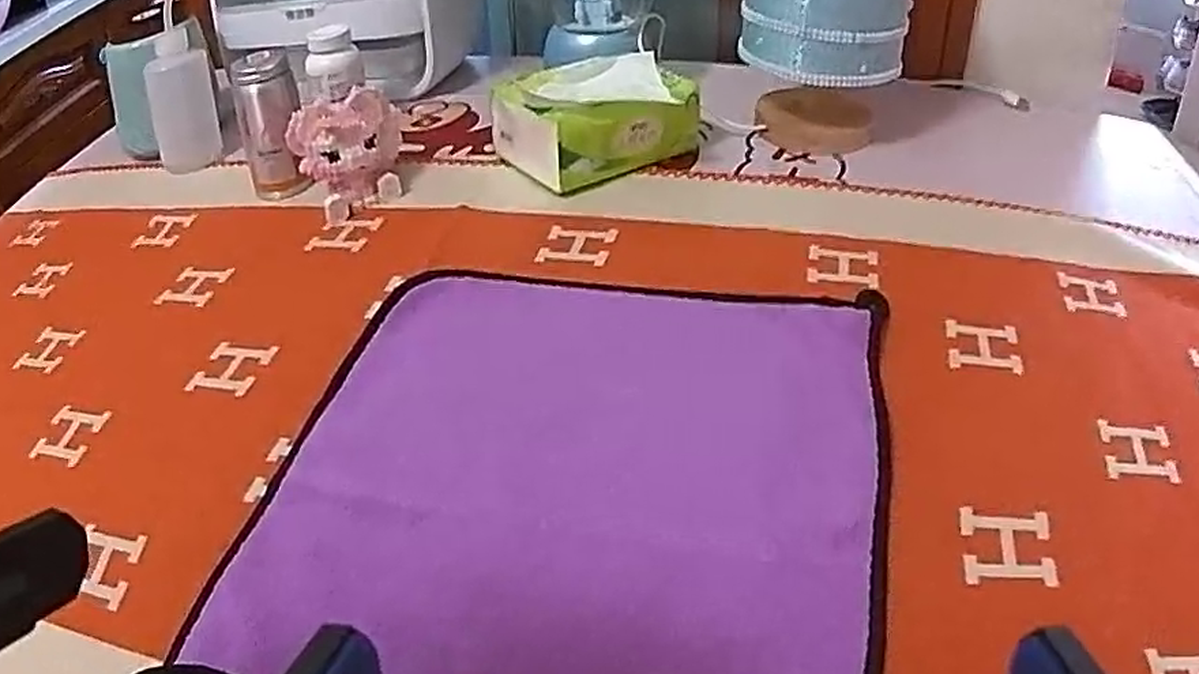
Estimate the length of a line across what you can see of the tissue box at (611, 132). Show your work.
True size ≈ 15.9 cm
Opposite edges: (493, 132), (699, 132)
Size in the image = 699 - 493 = 206 px
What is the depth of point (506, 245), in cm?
54.3
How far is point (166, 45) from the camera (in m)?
0.577
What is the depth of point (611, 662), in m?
0.318
